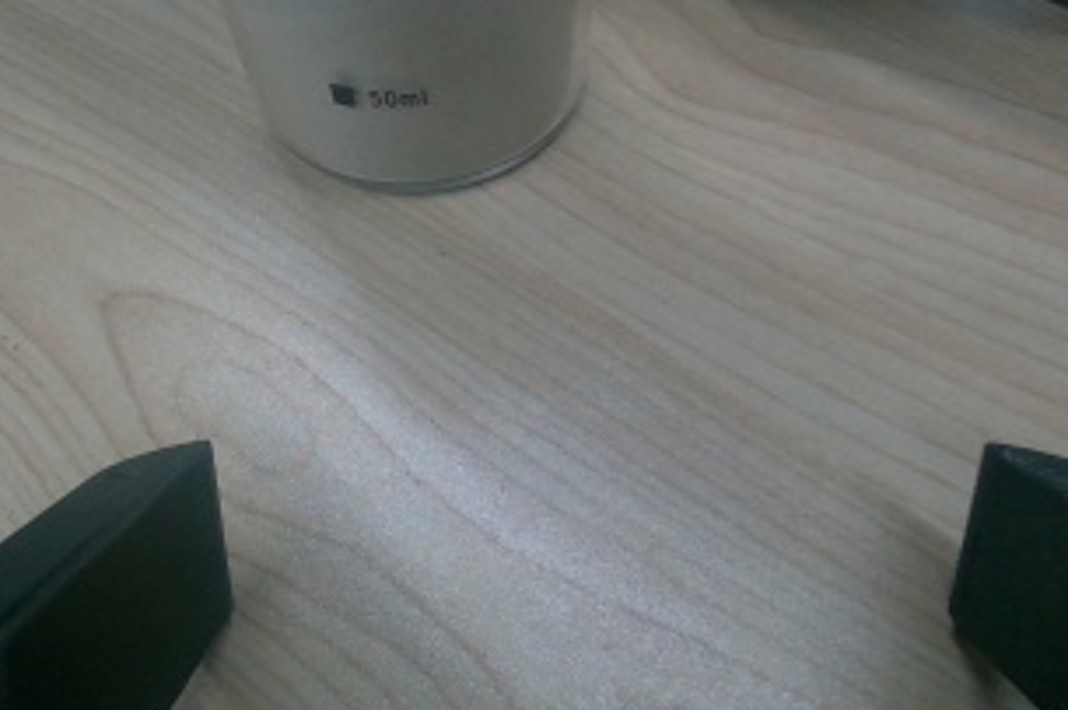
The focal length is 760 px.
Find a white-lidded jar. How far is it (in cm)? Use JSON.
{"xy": [414, 89], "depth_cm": 11.0}
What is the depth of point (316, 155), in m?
0.126
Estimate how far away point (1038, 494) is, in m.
0.070
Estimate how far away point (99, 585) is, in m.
0.062
